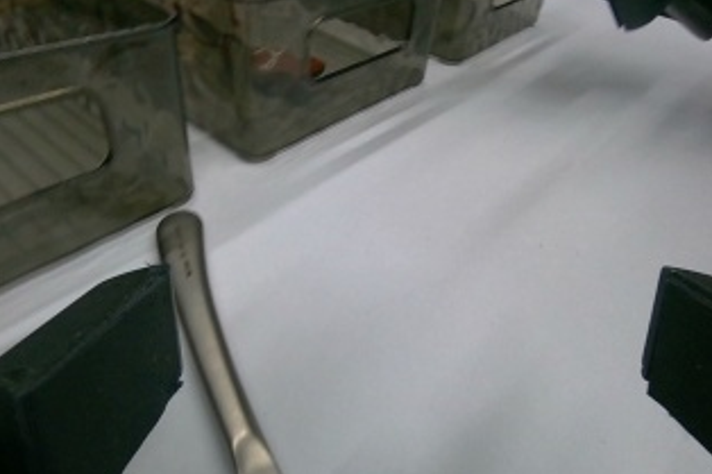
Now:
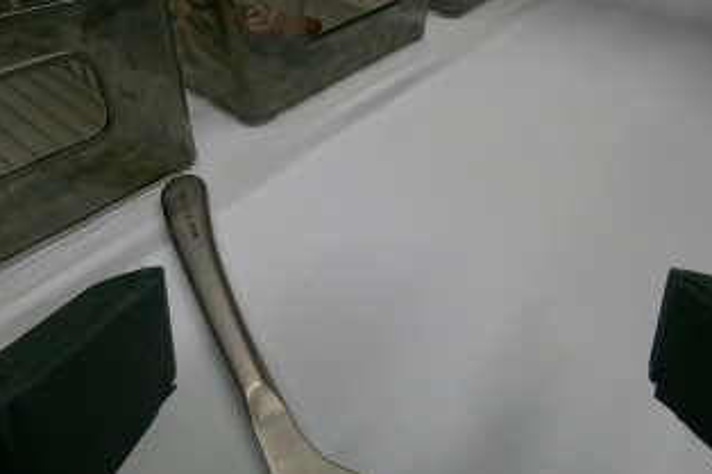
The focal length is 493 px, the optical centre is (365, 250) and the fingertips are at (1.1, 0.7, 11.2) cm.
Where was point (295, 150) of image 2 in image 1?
[293, 189]
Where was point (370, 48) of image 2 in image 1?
[371, 91]
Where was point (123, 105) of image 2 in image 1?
[126, 139]
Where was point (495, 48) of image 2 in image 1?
[493, 96]
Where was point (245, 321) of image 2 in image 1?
[235, 365]
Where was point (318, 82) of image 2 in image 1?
[319, 122]
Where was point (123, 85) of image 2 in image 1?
[127, 119]
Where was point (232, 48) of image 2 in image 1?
[236, 86]
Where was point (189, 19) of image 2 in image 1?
[196, 56]
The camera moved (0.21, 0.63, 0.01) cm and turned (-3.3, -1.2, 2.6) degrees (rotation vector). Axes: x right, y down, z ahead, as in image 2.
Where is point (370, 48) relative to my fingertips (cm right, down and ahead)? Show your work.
In image 1: (371, 91)
Lens distortion: small
Without the rotation = (371, 91) rotated by (3.3, 1.2, -2.6) degrees = (374, 59)
Shift in y = 59 - 48 = 11 px
Pixels from centre = 59 - 250 = -191 px
Depth = (focal length × move down - pixels from centre × move ahead) / shift = (493 × 0.63 - (-191) × 0.01) / 11 = (310.59 - (-1.91)) / 11 = 312.5 / 11 = 28.4 cm
Right of the camera = (x - centre x) × depth / focal length = (370 - 365) × 28.4 / 493 = 0.3 cm
Down from the camera = (y - centre y) × depth / focal length = (48 - 250) × 28.4 / 493 = -11.6 cm
From the fingertips = (right, down, depth) - fingertips = (0.3, -11.6, 28.4) - (1.1, 0.7, 11.2) = (-0.8, -12.3, 17.2) cm
Between the fingers? no
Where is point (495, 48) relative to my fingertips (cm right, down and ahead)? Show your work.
In image 1: (493, 96)
Lens distortion: small
Without the rotation = (493, 96) rotated by (3.3, 1.2, -2.6) degrees = (499, 57)
Shift in y = 57 - 48 = 9 px, too small to triangulate
Depth by eye ≈ 31.5 cm
Right of the camera = (x - centre x) × depth / focal length = (495 - 365) × 31.5 / 493 = 8.3 cm
Down from the camera = (y - centre y) × depth / focal length = (48 - 250) × 31.5 / 493 = -12.9 cm
From the fingertips = (right, down, depth) - fingertips = (8.3, -12.9, 31.5) - (1.1, 0.7, 11.2) = (7.2, -13.6, 20.3) cm
Between the fingers? no
